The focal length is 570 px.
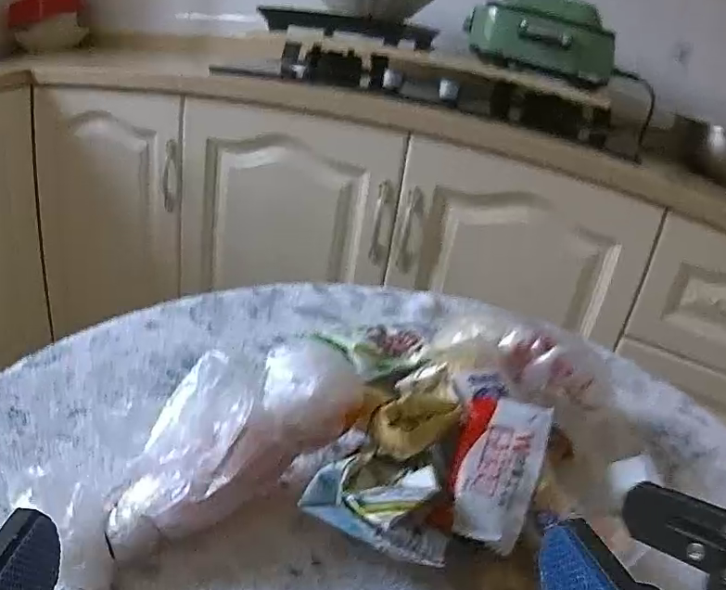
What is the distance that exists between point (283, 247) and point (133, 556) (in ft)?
2.885

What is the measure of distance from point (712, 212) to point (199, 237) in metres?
0.935

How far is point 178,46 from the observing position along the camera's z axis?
4.627ft

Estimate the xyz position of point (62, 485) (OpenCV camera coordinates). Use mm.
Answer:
(-151, 95, 261)

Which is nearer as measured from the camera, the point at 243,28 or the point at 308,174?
the point at 308,174

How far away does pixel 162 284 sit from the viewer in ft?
4.044

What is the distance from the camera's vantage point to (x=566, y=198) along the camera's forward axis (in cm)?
88.0

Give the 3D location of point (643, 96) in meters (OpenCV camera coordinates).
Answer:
(0.661, -0.469, 1.214)

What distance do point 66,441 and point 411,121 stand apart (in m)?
0.754

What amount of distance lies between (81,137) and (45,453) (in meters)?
1.049

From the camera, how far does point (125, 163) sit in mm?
1131

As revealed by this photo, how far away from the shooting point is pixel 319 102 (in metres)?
0.944

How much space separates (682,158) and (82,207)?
4.133ft

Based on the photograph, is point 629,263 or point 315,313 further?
point 629,263

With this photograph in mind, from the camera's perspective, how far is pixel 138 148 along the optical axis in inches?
43.36

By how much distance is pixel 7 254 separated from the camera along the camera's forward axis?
3.771 ft

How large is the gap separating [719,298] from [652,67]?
652 millimetres

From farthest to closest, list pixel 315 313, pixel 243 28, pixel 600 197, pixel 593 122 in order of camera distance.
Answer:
pixel 243 28, pixel 593 122, pixel 600 197, pixel 315 313

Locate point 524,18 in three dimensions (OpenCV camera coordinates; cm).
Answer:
(27.3, -45.4, 87.2)

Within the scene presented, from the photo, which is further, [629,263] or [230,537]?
[629,263]

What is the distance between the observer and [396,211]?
38.84 inches

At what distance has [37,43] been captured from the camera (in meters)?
1.468

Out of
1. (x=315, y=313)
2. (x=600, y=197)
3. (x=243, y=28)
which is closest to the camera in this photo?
(x=315, y=313)
